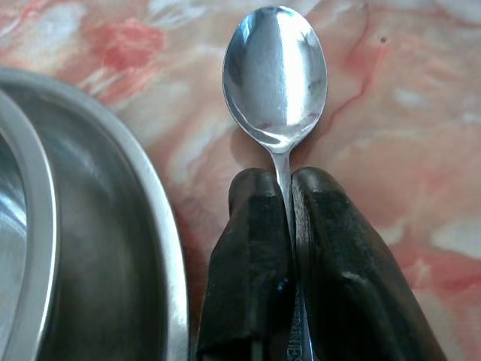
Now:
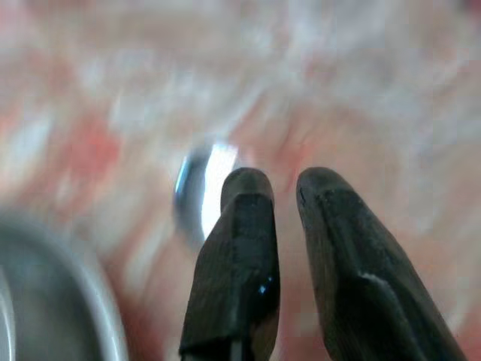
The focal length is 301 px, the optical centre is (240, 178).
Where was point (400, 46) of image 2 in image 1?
out of view
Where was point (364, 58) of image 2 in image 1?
out of view
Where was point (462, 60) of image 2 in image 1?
out of view
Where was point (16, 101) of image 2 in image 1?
out of view
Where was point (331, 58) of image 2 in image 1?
out of view
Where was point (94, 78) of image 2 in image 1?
out of view
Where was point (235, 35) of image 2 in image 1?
out of view
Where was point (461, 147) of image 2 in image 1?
out of view
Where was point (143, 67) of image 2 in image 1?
out of view
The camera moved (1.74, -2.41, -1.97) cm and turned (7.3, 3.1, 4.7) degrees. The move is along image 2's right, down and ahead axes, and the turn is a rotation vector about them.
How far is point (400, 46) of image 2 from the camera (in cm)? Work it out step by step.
In image 1: out of view, so can't triangulate
Depth ≈ 24.8 cm
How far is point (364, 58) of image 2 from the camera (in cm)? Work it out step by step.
In image 1: out of view, so can't triangulate
Depth ≈ 23.9 cm
